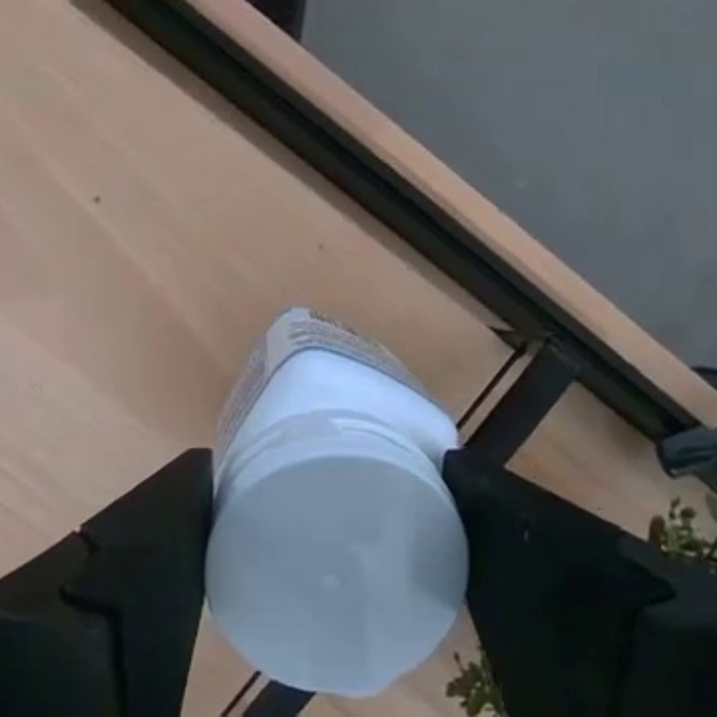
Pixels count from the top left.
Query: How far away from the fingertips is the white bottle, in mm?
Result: 22
